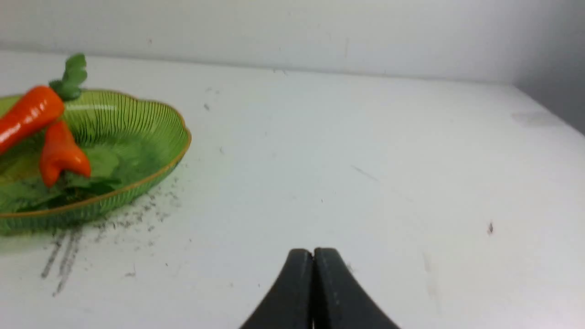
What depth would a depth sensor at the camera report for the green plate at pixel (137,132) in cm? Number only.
47.8
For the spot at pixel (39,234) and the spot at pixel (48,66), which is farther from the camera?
spot at pixel (48,66)
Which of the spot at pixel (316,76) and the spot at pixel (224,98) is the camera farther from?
spot at pixel (316,76)
